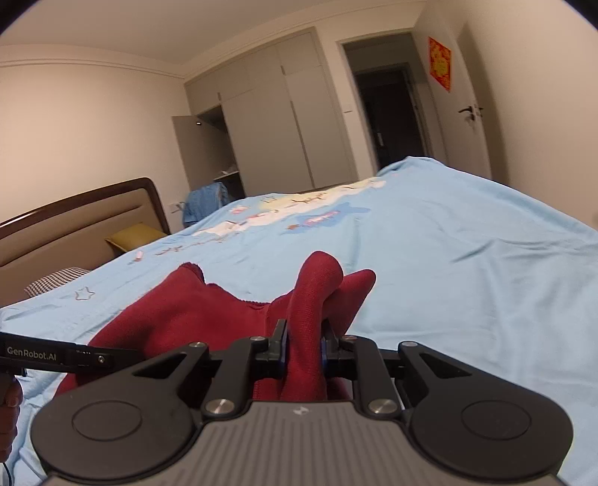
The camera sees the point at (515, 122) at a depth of 1.426 metres.
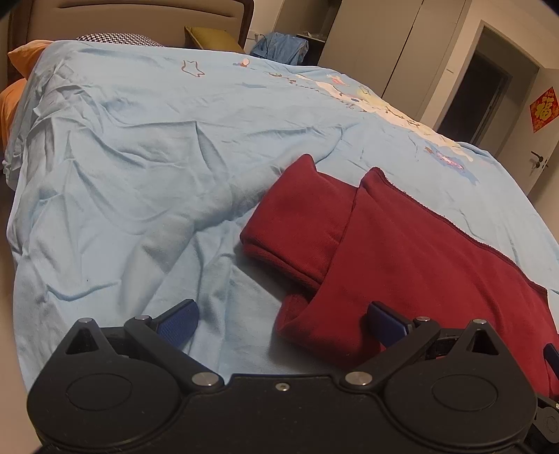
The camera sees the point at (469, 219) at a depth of 0.395 metres.
